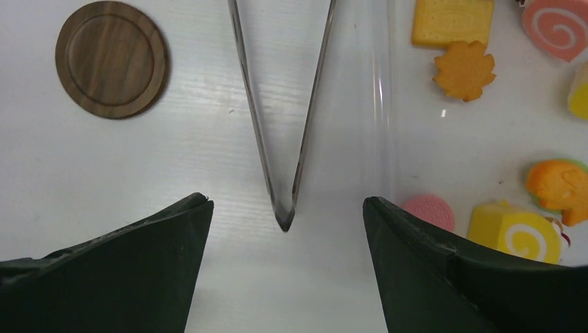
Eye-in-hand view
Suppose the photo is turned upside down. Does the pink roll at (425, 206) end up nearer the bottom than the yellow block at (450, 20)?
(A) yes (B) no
(B)
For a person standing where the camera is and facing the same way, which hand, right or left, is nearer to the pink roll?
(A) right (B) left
(A)
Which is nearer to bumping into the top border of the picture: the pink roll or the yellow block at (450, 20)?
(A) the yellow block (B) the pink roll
(A)
